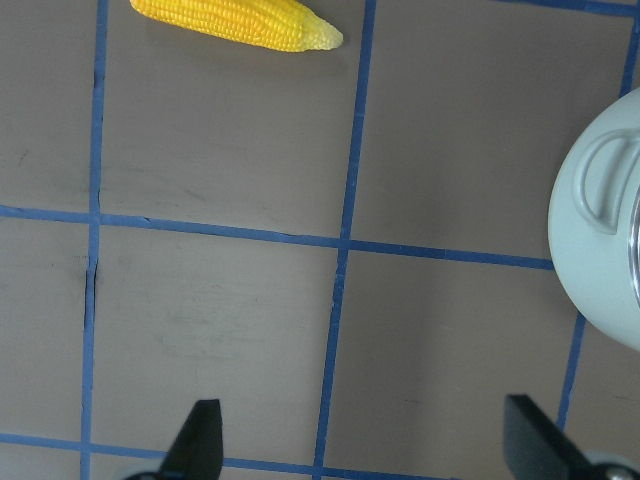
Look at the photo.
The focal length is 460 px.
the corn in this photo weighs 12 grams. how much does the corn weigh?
12 grams
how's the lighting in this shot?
fairly even and a bit dim
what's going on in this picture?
dark gripper fingers poke in at the bottom over a grey-brown surface with blue grid lines, with a yellow corn cob at the top and a whitish rounded object with a handle on the right.
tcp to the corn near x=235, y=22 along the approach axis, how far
Roughly 240 mm.
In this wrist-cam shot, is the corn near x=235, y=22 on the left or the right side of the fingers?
Left.
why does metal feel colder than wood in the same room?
metal conducts heat away from your hand faster than wood does.
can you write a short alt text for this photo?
a gripper's view of a yellow ear of corn and a pale rounded object on a surface marked with a blue tape grid.
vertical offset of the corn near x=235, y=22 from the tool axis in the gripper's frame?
Up 213 mm.
